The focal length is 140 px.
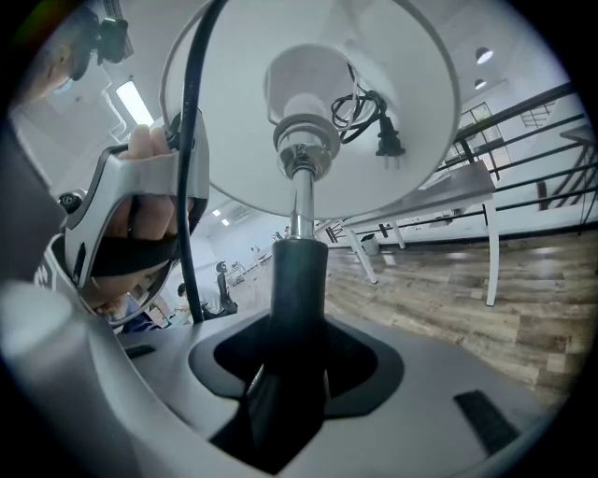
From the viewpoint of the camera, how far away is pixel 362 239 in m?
2.13

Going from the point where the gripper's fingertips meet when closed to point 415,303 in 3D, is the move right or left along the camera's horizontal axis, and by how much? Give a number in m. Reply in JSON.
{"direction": "right", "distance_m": 0.904}

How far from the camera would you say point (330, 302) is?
153.9cm

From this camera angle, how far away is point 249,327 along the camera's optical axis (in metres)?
0.07

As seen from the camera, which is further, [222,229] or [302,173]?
[222,229]

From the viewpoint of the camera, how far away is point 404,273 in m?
1.24

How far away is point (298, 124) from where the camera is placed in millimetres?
100

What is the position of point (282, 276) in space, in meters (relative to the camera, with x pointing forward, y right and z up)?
(0.079, -0.010, -0.022)

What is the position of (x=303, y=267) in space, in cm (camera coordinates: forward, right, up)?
(7.8, 0.2, -1.6)

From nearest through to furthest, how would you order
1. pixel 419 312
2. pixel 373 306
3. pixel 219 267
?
pixel 419 312
pixel 373 306
pixel 219 267

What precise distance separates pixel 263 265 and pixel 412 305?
503.8cm

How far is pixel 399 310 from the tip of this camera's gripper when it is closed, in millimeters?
1234

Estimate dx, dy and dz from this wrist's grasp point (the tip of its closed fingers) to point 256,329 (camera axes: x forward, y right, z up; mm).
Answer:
(-34, -18, 0)

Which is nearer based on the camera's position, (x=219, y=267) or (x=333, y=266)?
(x=219, y=267)

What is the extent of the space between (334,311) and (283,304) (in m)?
1.53

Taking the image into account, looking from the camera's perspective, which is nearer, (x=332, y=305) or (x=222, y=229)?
(x=332, y=305)

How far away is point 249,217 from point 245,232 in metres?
0.74

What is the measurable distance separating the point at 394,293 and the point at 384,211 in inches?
30.00

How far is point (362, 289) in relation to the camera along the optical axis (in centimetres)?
143.2

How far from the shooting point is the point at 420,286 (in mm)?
970

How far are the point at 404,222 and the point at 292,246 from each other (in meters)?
2.48

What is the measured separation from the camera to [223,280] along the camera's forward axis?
6.111ft

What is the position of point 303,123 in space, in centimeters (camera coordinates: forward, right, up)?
(10.0, 0.3, 9.8)

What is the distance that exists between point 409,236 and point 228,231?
5810mm

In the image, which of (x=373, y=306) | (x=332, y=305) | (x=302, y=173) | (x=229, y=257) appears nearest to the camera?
(x=302, y=173)

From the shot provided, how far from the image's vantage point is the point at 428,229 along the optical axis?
4.944 feet

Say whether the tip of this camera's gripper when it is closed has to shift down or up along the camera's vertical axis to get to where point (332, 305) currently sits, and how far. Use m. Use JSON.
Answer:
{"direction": "down", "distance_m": 0.698}
